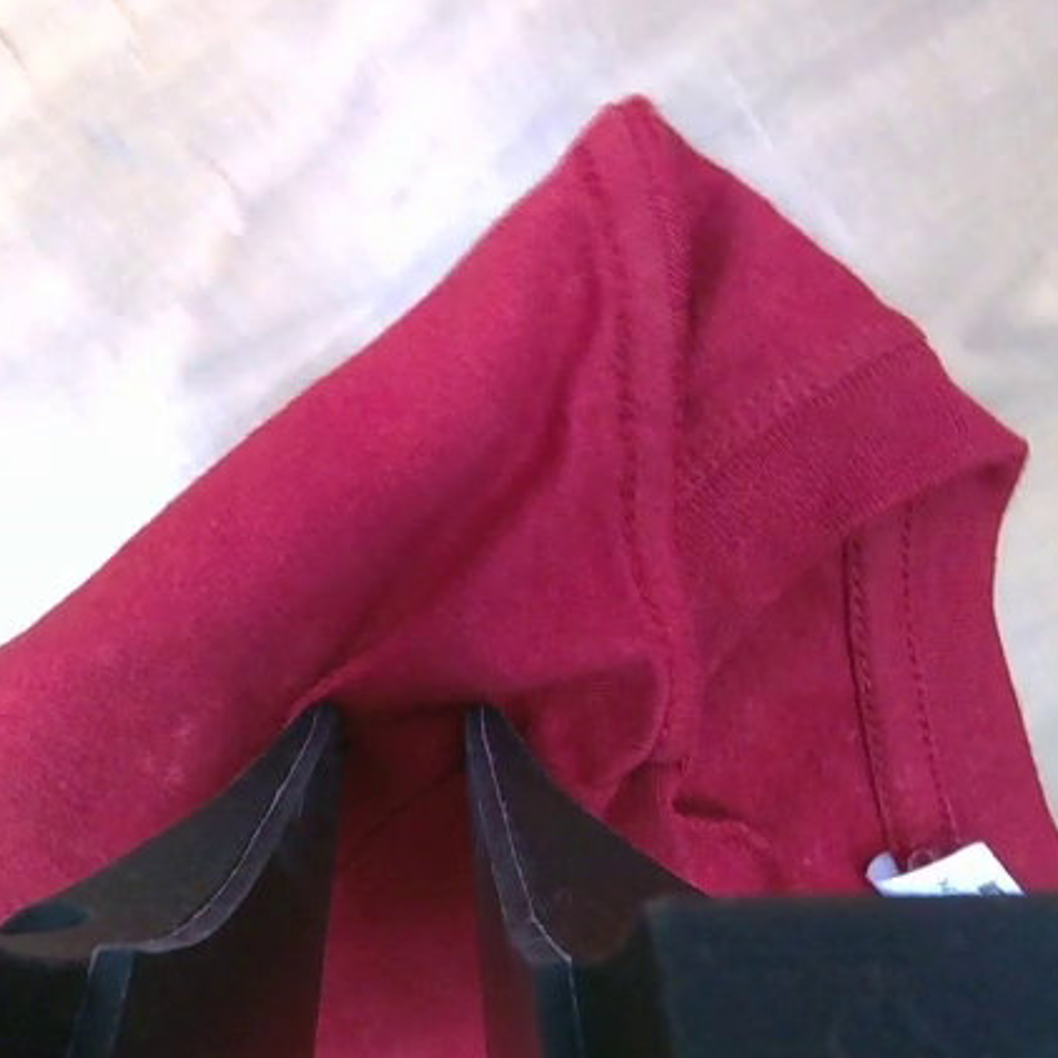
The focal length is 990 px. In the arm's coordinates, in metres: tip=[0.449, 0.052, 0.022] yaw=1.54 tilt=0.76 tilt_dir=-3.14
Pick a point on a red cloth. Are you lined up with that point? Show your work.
Red cloth: at (658, 495)
Spot straight below the gripper: (398, 732)
Offset right in the image ~ 0.038 m
Offset up in the image ~ 0.035 m
Image right, in the arm's axes = (cos(yaw), sin(yaw)) = (cos(1.54), sin(1.54)) = (0.031, 1.000)
Image up, in the arm's axes = (-sin(yaw), cos(yaw)) = (-1.000, 0.031)
Move = offset right * image right + offset up * image up = 0.038 * (0.031, 1.000) + 0.035 * (-1.000, 0.031) = (-0.034, 0.039) m
New position = tip + move = (0.449, 0.052) + (-0.034, 0.039) = (0.415, 0.091) m
Length of the move = sqrt((-0.034)**2 + 0.039**2) = 0.052 m
Lined up (within 0.02 m)? 0.052 >= 0.02, so no
